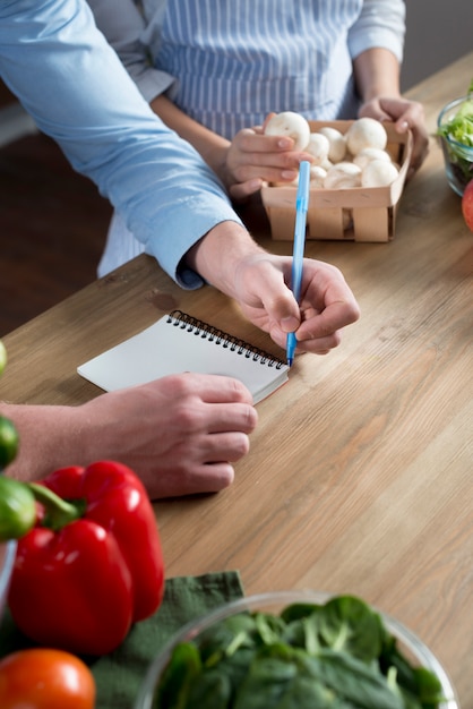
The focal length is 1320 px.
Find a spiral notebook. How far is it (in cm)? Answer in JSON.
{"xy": [186, 356], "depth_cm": 90.9}
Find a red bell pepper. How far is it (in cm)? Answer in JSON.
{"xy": [87, 561], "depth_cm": 69.4}
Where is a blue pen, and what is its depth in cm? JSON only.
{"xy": [298, 244], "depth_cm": 91.8}
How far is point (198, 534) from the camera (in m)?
0.790
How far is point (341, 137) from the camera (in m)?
1.059
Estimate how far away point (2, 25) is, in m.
0.995
